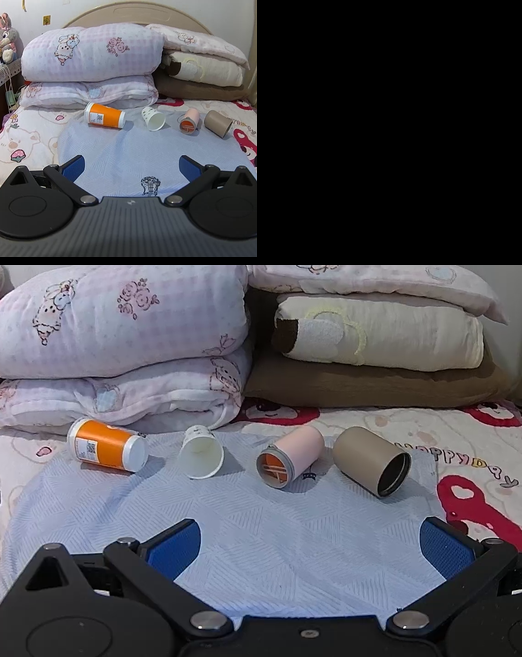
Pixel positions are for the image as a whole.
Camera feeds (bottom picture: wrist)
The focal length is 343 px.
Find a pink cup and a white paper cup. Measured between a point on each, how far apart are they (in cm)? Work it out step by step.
Pink cup: pixel (291, 462), depth ≈ 46.8 cm
White paper cup: pixel (200, 457), depth ≈ 49.5 cm
Gap across the image ≈ 13.8 cm
Depth gap = 49.5 − 46.8 = 2.7 cm
Straight-line distance = √(gap across the image² + depth gap²) = √(13.8² + 2.7²) = 14.1 cm
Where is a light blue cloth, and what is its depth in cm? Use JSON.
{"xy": [235, 539], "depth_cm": 40.1}
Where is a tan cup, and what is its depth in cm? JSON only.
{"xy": [370, 461], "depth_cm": 46.1}
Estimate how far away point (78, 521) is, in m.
0.389
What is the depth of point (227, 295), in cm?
54.3
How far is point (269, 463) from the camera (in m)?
0.485
